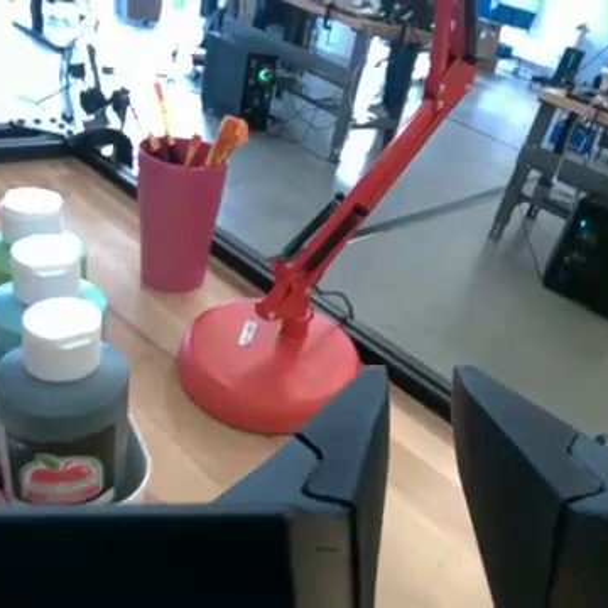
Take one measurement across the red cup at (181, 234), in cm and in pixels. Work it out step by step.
Physical size ≈ 13.9 cm
Endpoints: (181, 139), (181, 291)
Size in the image = 291 − 139 = 152 px
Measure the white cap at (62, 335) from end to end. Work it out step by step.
Physical size ≈ 3.2 cm
Endpoints: (62, 298), (62, 380)
Size in the image = 380 − 298 = 82 px
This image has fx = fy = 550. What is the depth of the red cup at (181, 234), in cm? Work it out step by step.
Distance from the camera = focal length × physical size / size in the image = 550 × 13.9 / 152 = 50.3 cm
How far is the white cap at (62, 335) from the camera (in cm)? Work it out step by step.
Distance from the camera = focal length × physical size / size in the image = 550 × 3.2 / 82 = 21.5 cm
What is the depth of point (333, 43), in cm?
349.6
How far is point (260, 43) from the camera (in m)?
3.291
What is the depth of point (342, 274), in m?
2.354
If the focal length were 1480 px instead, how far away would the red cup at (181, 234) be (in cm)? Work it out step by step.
Distance from the camera = focal length × physical size / size in the image = 1480 × 13.9 / 152 = 135.3 cm
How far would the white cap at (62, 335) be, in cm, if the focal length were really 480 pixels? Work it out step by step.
Distance from the camera = focal length × physical size / size in the image = 480 × 3.2 / 82 = 18.7 cm
